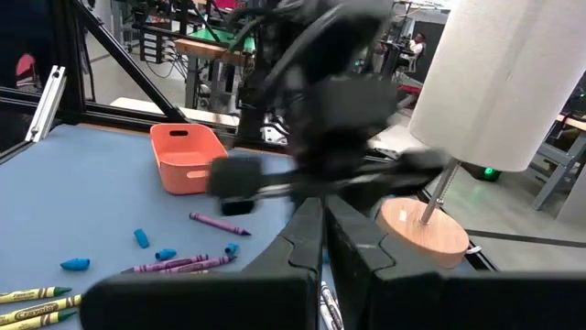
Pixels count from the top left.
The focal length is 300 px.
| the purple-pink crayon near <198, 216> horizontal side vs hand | Left |
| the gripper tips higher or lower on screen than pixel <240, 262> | Higher |
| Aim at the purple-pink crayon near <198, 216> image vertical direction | Down |
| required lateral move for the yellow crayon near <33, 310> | Left |
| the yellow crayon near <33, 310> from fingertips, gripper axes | Left 24.2 cm; down 15.7 cm; forward 10.3 cm |
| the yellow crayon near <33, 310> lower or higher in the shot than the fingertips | Lower |
